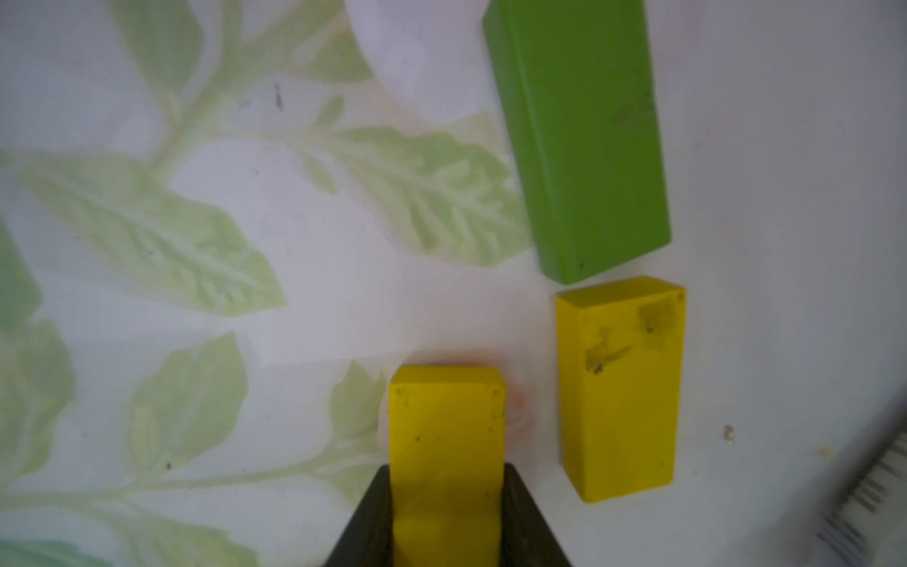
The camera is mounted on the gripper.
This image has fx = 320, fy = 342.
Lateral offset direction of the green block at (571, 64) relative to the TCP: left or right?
right
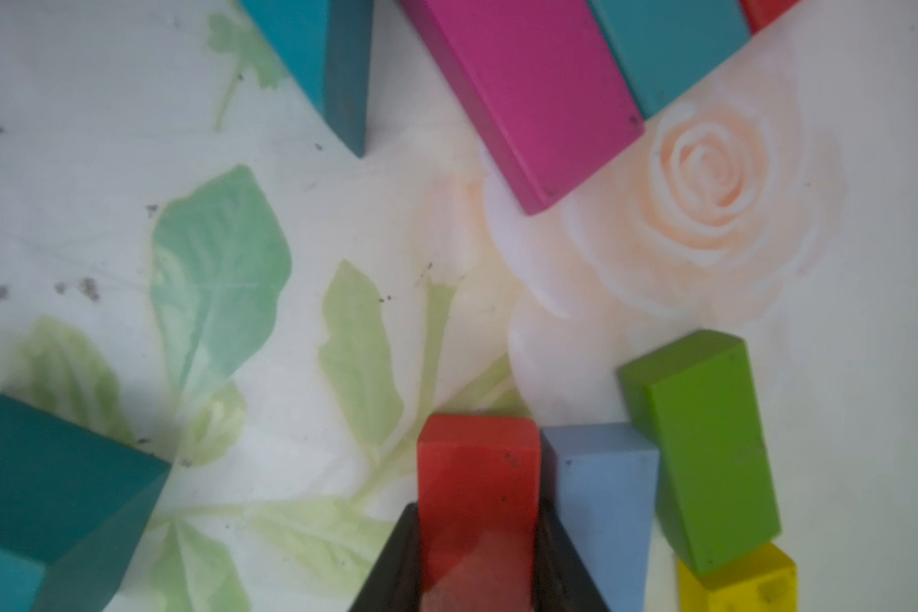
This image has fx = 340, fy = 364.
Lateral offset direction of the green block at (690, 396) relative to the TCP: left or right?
right
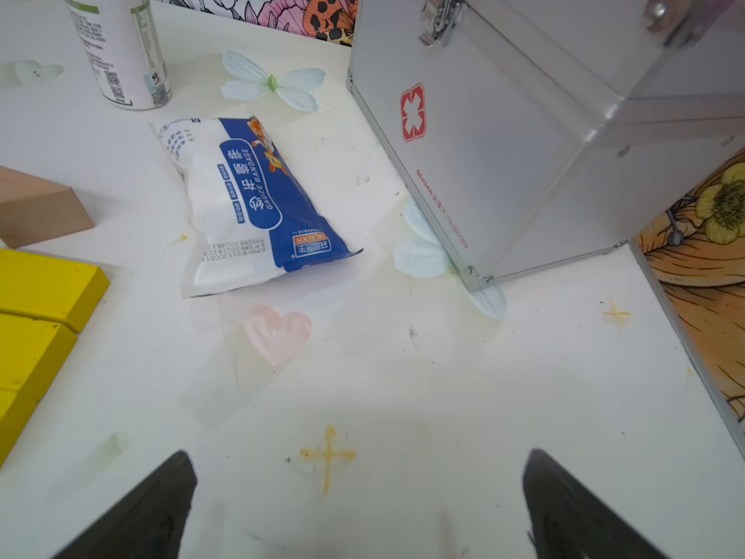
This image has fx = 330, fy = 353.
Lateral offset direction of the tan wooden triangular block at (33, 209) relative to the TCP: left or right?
left
